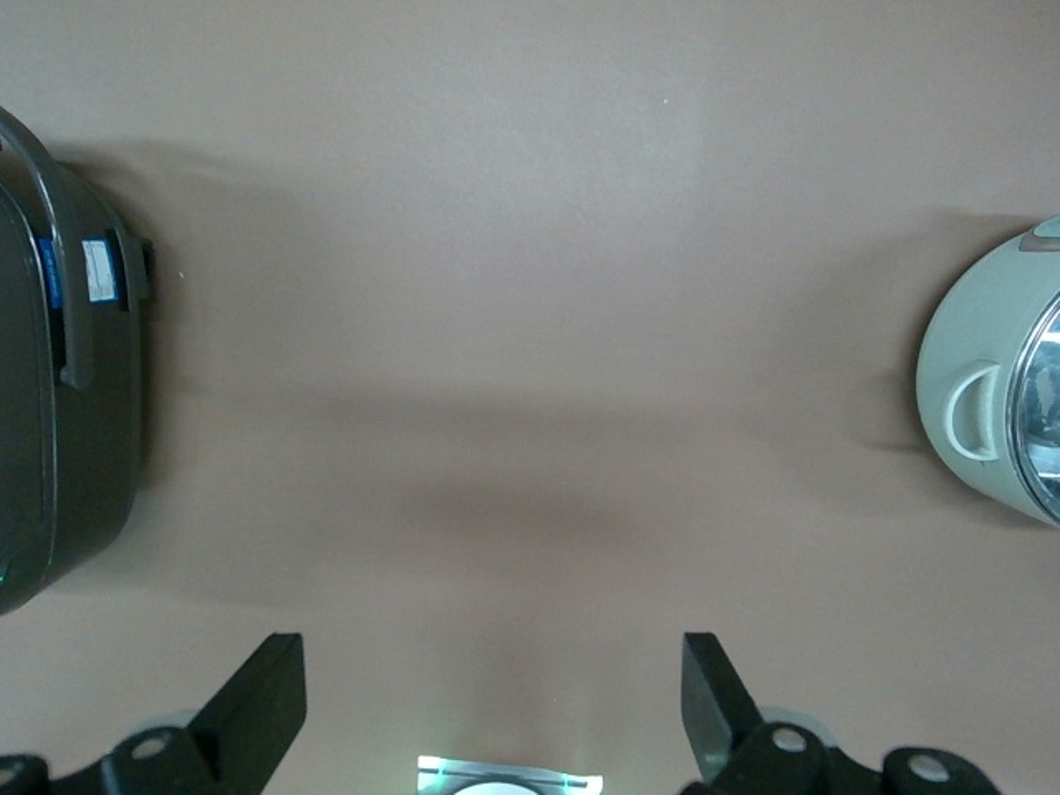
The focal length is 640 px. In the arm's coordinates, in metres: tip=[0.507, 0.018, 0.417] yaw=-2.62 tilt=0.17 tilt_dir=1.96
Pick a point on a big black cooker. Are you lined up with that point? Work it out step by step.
Big black cooker: at (58, 381)
Spot straight below the gripper: (532, 356)
Gap right in the picture ≈ -0.318 m
Gap up in the picture ≈ 0.017 m (measured parallel to the ground, though from here the point appears below the landing spot)
Picture right, in the arm's axes = (cos(yaw), sin(yaw)) = (cos(-2.62), sin(-2.62)) = (-0.867, -0.498)
Picture up, in the arm's axes = (-sin(yaw), cos(yaw)) = (0.498, -0.867)
Move = gap right × picture right + gap up × picture up = -0.318 × (-0.867, -0.498) + 0.017 × (0.498, -0.867) = (0.284, 0.144) m
Target = tip + move = (0.507, 0.018) + (0.284, 0.144) = (0.791, 0.162) m
Distance to move = √(0.284² + 0.144²) = 0.318 m
Lined up (within 0.02 m)? 0.318 ≥ 0.02, so no
